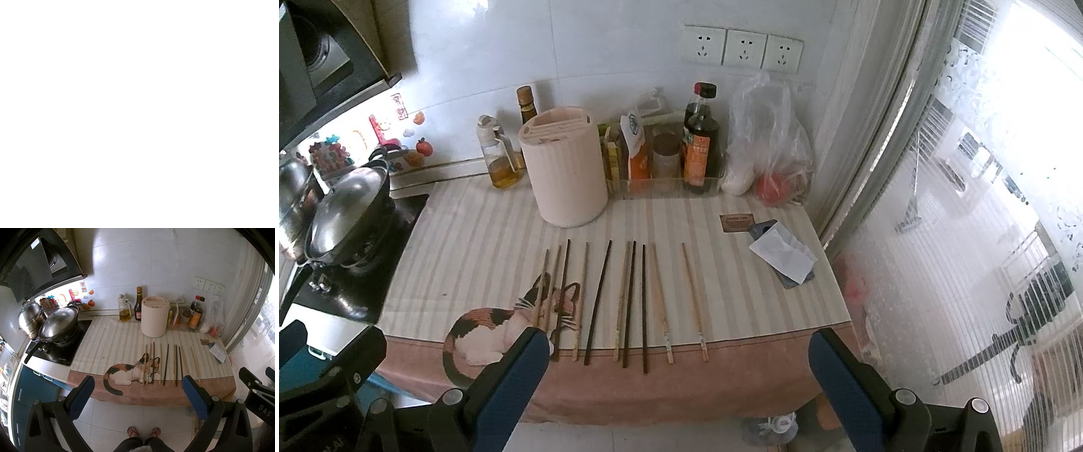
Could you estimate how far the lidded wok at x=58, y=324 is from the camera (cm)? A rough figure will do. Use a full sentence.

The camera's distance to the lidded wok at x=58, y=324 comes out to 51 cm.

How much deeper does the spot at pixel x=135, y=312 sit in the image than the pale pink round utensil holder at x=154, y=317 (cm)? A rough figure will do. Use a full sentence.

The distance from the camera to the spot at pixel x=135, y=312 exceeds that to the pale pink round utensil holder at x=154, y=317 by 16 cm.

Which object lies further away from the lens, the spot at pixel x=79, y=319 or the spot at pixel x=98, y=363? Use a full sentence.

As for the spot at pixel x=79, y=319 and the spot at pixel x=98, y=363, the farther away is the spot at pixel x=79, y=319.

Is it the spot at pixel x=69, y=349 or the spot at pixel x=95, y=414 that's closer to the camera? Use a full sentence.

Comparing the spot at pixel x=69, y=349 with the spot at pixel x=95, y=414, the nearer to the camera is the spot at pixel x=69, y=349.

